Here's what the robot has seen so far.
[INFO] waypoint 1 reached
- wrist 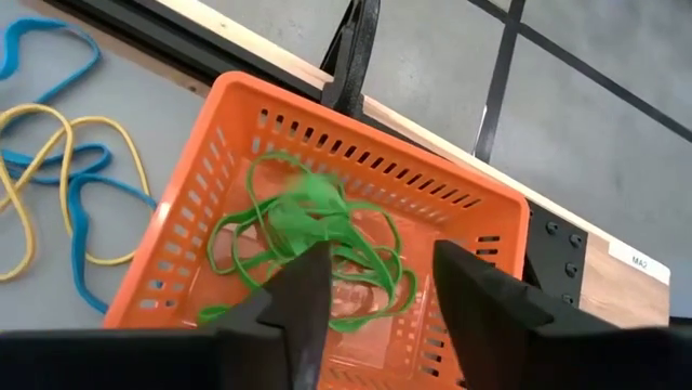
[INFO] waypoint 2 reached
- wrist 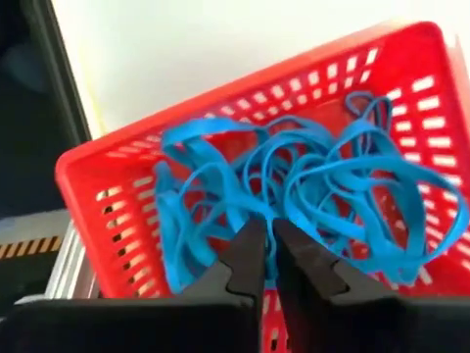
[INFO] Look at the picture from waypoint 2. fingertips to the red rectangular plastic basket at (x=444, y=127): 7 cm.
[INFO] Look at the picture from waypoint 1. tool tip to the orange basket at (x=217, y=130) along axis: 4 cm.
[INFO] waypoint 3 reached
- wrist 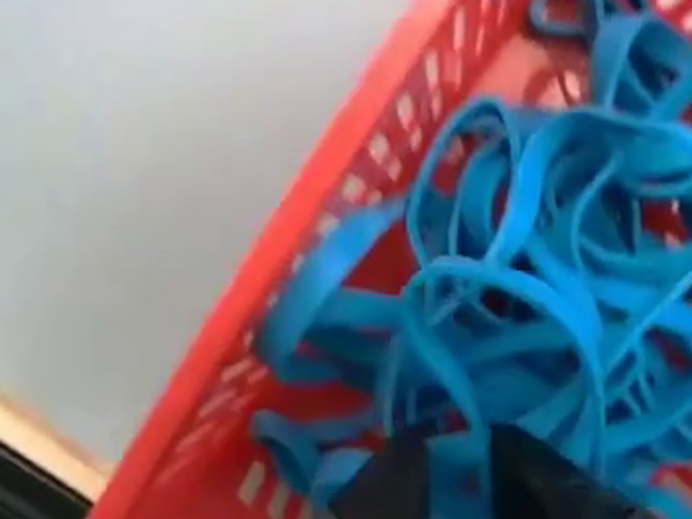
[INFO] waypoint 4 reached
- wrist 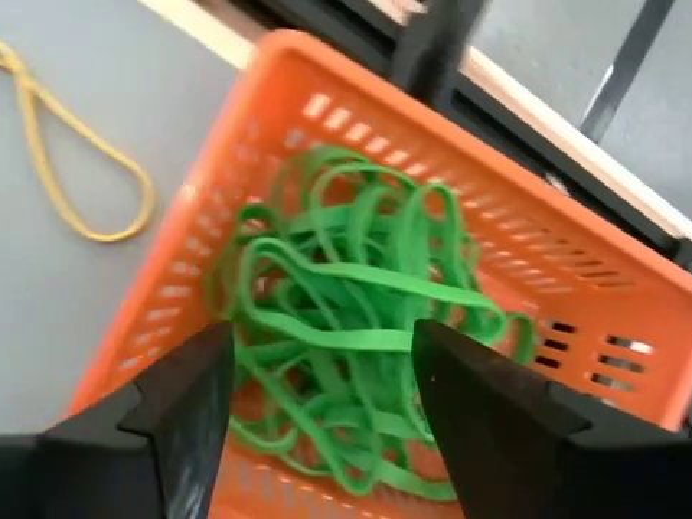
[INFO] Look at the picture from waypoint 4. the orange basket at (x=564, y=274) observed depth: 16 cm.
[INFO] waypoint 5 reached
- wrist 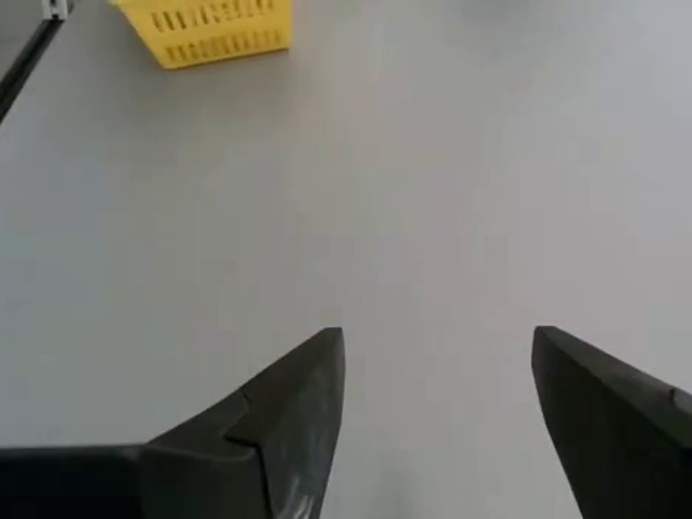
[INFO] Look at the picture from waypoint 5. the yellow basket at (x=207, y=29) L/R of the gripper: Left.
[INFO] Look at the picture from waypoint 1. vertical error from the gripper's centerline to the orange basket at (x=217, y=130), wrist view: Up by 3 cm.
